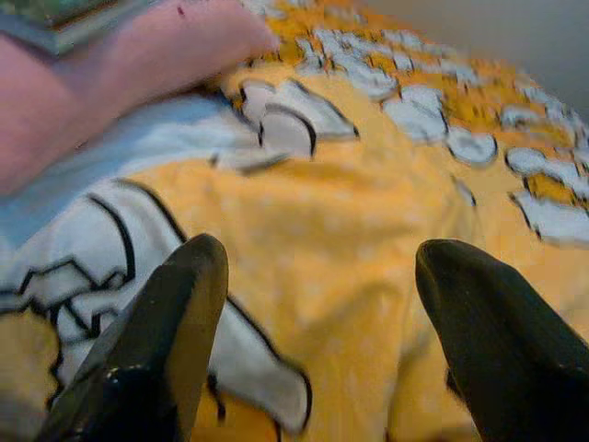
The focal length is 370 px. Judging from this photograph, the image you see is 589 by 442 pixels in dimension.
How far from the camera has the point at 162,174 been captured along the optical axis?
12.91 inches

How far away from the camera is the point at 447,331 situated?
9.0cm

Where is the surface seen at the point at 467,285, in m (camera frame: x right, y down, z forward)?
(0.037, 0.014, 0.079)

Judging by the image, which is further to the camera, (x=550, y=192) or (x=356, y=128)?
(x=550, y=192)

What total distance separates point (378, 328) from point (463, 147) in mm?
390

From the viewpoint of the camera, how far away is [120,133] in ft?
1.189

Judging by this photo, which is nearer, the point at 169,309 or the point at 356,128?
the point at 169,309

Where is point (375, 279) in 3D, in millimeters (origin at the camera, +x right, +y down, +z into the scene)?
(55, 42, 256)

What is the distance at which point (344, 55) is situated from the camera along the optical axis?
778mm

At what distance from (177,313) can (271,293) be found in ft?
0.705

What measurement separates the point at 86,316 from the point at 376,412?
216mm

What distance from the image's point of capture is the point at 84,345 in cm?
27.7

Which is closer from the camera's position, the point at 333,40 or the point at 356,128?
the point at 356,128

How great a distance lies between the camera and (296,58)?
2.253 ft

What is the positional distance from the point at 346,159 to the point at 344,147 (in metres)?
0.017

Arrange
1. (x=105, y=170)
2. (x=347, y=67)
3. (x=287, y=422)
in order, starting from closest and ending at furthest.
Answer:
(x=287, y=422) → (x=105, y=170) → (x=347, y=67)

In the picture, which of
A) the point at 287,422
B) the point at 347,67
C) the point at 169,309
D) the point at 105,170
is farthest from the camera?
the point at 347,67

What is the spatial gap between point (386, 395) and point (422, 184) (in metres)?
0.169

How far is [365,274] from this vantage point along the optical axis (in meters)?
0.260

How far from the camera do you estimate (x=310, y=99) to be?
15.11 inches

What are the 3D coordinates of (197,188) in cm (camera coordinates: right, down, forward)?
(-8.2, -2.6, 31.4)

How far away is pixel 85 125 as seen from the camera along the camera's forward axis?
0.309 metres
